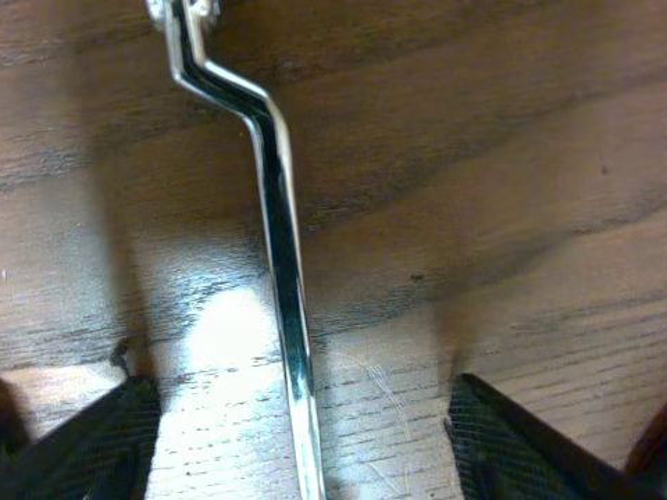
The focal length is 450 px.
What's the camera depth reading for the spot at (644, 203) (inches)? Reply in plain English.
3.5 inches, roughly.
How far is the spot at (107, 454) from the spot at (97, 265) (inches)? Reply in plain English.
They're about 1.3 inches apart.
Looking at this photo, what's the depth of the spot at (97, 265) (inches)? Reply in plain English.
The spot at (97, 265) sits about 3.2 inches away.
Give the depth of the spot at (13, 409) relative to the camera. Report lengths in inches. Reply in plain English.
The camera is 3.6 inches from the spot at (13, 409).
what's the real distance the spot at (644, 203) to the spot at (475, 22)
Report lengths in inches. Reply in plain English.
Somewhere around 1.9 inches.
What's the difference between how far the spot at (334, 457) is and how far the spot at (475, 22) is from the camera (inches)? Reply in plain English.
The spot at (334, 457) is 1.4 inches farther back.
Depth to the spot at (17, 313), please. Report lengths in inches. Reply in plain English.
It's roughly 3.3 inches from the lens.
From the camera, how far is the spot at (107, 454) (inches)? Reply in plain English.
It's 2.7 inches away.
